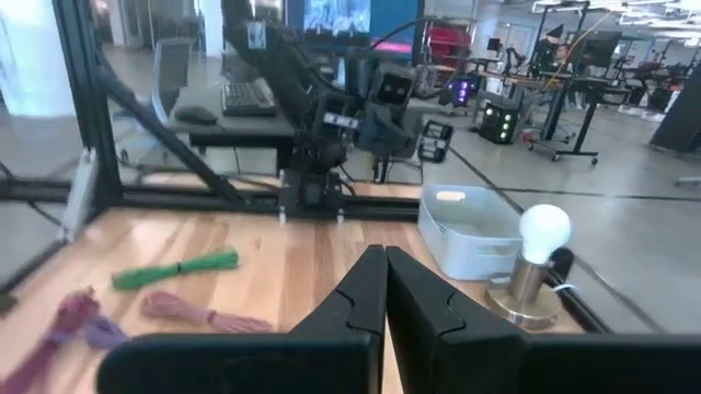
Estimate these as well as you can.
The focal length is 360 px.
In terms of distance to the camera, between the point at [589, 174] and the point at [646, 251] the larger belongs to the point at [589, 174].
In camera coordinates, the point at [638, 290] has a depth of 2.14 m.
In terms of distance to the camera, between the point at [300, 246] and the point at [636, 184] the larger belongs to the point at [636, 184].
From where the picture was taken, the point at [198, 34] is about 4.03 m away.
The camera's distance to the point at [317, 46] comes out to 1.10 m.
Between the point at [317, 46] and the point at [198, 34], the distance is 3.64 m.
